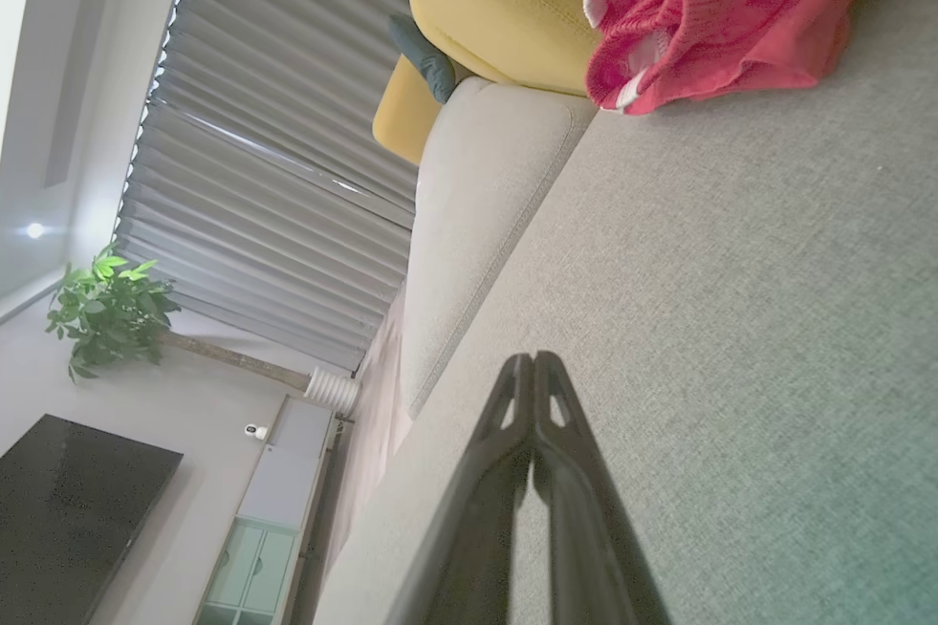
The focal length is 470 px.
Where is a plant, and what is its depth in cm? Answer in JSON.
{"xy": [106, 307], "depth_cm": 285.2}
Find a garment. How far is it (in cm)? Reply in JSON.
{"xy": [719, 14], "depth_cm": 16.6}
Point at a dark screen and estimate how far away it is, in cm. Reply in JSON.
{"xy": [32, 513], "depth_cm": 201.0}
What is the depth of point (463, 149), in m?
1.095
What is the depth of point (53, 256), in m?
3.285
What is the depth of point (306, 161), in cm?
348.8
